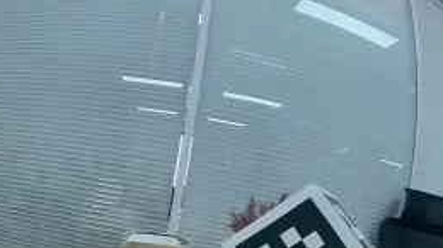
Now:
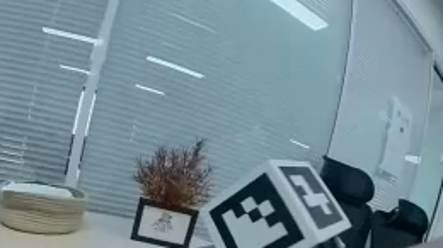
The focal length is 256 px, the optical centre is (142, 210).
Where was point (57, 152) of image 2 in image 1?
[160, 203]
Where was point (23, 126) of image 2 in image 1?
[132, 183]
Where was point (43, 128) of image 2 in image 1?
[148, 184]
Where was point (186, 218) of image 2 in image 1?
out of view
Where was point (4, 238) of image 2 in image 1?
out of view
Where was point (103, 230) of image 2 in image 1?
out of view
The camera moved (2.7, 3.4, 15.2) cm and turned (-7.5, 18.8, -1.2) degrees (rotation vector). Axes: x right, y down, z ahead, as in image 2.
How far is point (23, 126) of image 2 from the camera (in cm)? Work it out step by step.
In image 1: (132, 183)
Lens distortion: too large to triangulate
Depth by eye ≈ 75.2 cm
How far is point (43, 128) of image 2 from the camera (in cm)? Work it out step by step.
In image 1: (148, 184)
Lens distortion: too large to triangulate
Depth by eye ≈ 76.8 cm
